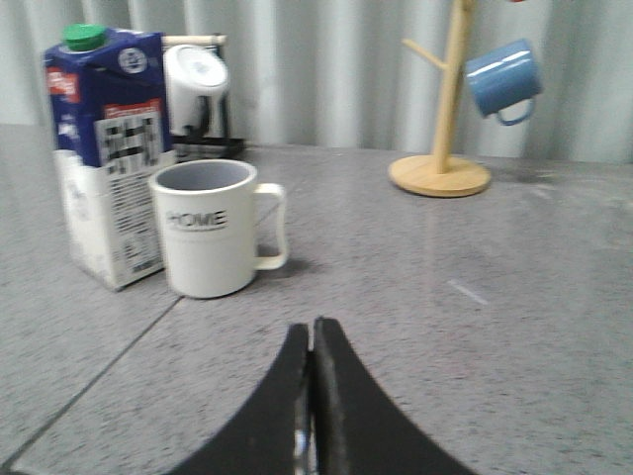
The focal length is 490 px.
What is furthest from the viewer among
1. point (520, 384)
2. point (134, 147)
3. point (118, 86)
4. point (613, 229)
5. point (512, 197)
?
point (512, 197)

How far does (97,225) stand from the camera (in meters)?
0.39

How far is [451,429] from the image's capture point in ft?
0.92

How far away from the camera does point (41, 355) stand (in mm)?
346

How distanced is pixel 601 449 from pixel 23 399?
1.119ft

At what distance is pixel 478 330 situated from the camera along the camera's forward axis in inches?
14.15

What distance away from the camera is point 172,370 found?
1.077 ft

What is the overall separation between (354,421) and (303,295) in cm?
33.5

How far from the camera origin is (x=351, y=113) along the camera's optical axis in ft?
2.55

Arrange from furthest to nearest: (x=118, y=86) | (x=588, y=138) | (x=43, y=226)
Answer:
(x=588, y=138)
(x=43, y=226)
(x=118, y=86)

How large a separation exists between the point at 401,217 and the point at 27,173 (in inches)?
21.41

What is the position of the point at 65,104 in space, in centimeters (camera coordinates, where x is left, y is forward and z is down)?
(18.5, 36.6, -9.1)

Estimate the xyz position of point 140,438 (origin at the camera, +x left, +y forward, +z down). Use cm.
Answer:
(9.8, 27.9, 12.1)

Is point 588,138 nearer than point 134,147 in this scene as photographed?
No

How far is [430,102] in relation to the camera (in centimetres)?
73.2

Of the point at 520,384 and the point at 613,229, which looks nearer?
the point at 520,384

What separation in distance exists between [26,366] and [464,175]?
0.51m

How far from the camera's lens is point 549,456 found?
0.857 feet

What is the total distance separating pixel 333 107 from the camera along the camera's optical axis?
2.585ft

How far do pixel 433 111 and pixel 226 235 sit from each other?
1.539 feet

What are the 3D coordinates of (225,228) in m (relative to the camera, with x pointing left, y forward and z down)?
(0.069, 0.379, 0.002)

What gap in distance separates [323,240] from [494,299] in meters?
0.17

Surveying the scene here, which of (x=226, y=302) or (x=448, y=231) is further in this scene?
(x=448, y=231)
